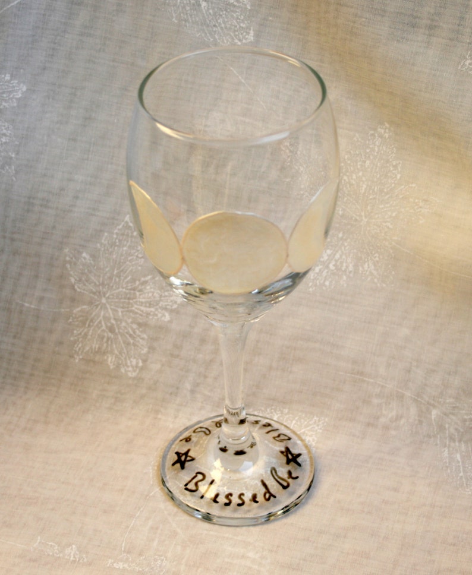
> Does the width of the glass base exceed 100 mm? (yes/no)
no
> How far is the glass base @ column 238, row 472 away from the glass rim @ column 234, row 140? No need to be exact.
around 167 mm
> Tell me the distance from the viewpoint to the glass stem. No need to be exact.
around 523 mm
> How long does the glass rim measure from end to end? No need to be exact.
around 67 mm
